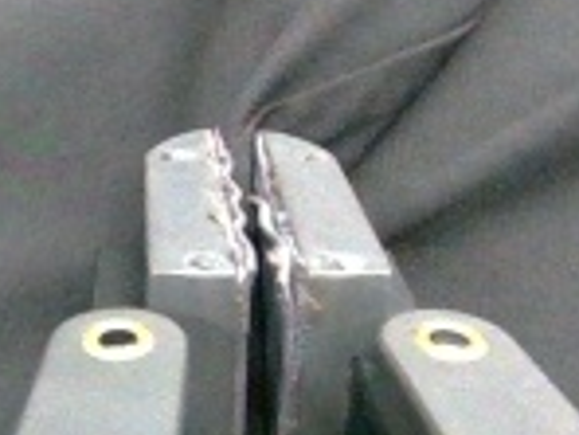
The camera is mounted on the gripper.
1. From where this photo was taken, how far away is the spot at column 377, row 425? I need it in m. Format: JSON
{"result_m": 0.075}
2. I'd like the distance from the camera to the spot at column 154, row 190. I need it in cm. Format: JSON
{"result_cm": 9.3}
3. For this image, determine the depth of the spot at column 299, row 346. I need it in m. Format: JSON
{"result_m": 0.082}
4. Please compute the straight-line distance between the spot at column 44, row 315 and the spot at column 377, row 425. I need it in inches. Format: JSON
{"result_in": 2.9}
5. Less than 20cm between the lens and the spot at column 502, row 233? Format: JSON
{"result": true}
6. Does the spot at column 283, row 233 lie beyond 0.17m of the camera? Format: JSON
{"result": false}
